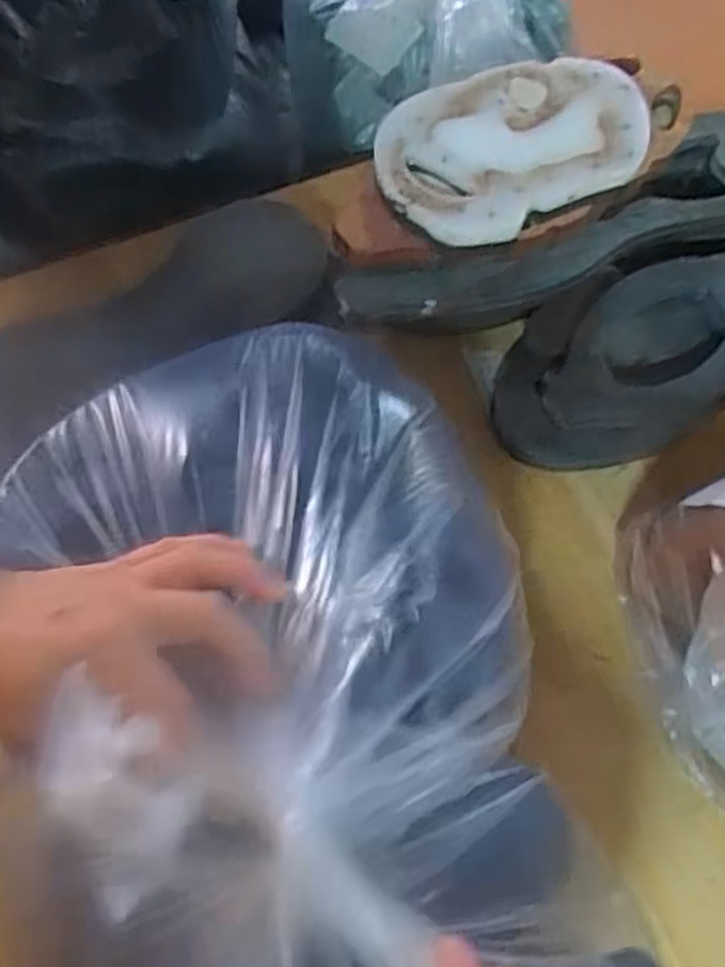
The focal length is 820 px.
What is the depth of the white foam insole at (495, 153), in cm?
46.2
